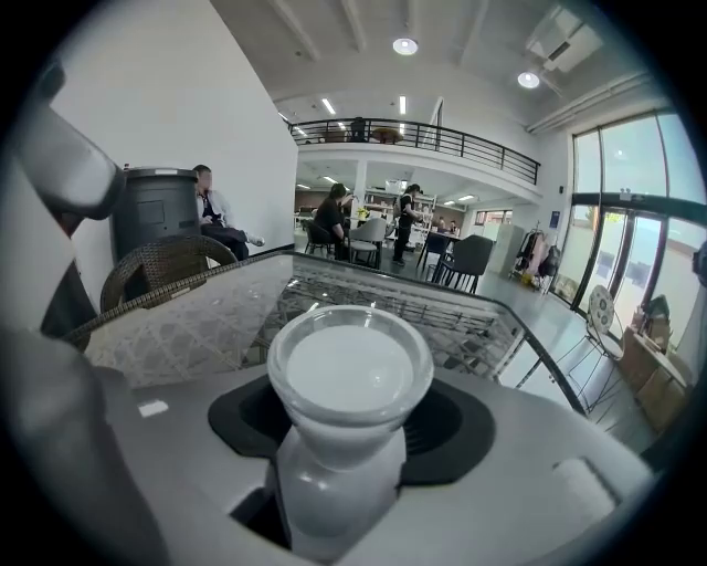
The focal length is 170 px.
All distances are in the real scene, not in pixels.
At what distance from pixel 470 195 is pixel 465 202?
32.11 inches

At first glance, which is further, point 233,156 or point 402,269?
point 402,269

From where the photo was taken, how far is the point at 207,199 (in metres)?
1.057

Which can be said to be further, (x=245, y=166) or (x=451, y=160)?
(x=451, y=160)

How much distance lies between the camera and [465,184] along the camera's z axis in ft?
12.051

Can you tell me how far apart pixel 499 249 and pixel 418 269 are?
3.534 m

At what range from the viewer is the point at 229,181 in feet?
4.510

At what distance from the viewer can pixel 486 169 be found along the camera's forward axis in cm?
280.5

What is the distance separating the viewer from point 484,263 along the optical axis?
133.3 cm

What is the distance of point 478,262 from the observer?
1339 mm

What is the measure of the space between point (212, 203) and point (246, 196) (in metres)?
0.697

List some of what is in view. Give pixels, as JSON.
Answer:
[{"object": "cup", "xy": [348, 377]}]

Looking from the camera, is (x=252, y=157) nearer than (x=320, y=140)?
Yes

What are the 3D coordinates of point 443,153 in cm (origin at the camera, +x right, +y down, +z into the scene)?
(211.8, -293.2, 292.5)

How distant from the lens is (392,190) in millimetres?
3704

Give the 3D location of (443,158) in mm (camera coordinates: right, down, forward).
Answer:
(2123, -2812, 2981)

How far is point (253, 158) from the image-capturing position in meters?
1.598

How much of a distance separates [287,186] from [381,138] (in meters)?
3.041
